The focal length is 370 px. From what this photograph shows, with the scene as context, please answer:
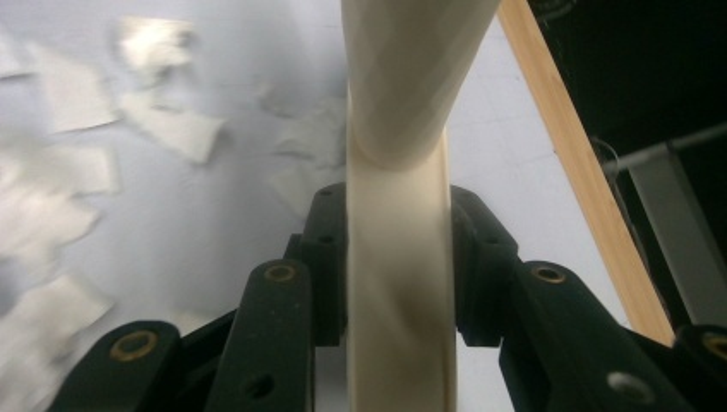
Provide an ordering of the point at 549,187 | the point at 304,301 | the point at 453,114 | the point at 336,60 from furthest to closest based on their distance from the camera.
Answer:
1. the point at 549,187
2. the point at 453,114
3. the point at 336,60
4. the point at 304,301

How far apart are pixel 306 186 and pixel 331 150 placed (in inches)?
0.86

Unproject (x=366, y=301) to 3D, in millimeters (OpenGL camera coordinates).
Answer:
(1, -22, -86)

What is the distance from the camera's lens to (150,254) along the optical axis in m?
0.115

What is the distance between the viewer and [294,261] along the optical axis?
77mm

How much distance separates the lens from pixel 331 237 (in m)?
0.081

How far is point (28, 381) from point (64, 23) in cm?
10.9

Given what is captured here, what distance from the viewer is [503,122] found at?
233mm

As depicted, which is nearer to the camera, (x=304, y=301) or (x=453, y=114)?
(x=304, y=301)

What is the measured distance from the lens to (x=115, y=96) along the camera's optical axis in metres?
0.123

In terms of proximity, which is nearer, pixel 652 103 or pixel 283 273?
pixel 283 273

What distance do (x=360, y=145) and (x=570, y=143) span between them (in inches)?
10.75

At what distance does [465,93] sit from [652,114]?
1410mm

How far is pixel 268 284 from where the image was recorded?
6.9cm

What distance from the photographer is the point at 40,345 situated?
9.7cm

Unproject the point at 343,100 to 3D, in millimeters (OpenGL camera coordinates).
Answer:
(-9, 49, -173)

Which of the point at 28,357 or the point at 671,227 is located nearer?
the point at 28,357

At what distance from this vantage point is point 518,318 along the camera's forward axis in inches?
2.82

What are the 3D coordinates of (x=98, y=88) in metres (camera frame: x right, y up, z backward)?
(-0.086, 0.038, -0.121)

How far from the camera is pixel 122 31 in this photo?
0.427ft

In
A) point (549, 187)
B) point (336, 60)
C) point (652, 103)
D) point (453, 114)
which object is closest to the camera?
point (336, 60)

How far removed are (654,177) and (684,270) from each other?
13.14 inches

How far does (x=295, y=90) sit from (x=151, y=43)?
5.5cm
